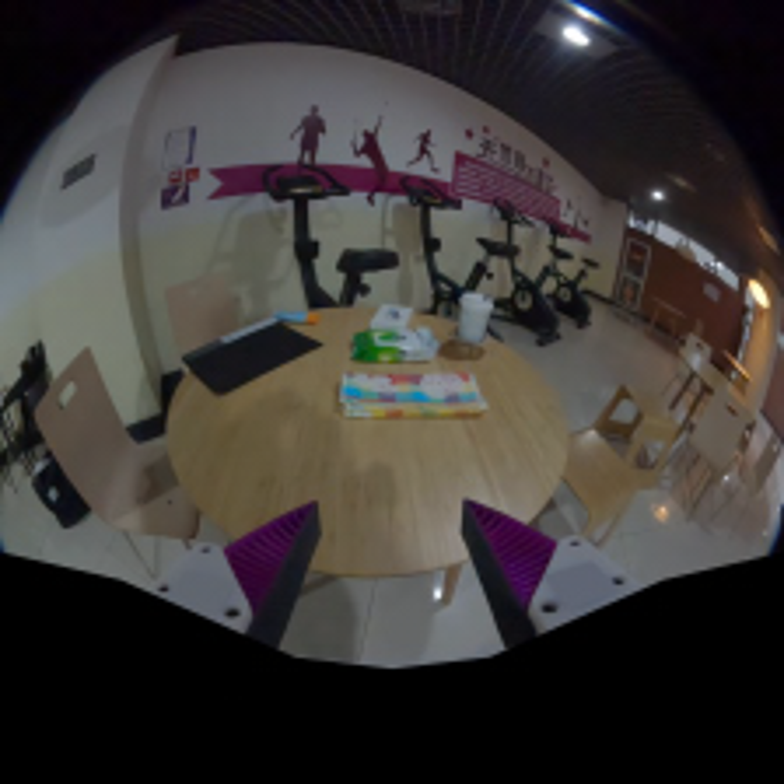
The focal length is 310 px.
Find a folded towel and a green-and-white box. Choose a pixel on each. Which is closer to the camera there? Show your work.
Folded towel: pixel (411, 393), depth ≈ 60.7 cm
Green-and-white box: pixel (390, 341), depth ≈ 74.5 cm
Comparison: 60.7 < 74.5
Closer: folded towel
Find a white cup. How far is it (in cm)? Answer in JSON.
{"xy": [474, 320], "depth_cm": 76.4}
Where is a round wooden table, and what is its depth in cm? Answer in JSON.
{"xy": [351, 456], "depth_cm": 47.5}
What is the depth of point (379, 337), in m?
0.761
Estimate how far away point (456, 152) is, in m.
2.298
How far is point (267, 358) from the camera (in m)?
0.702
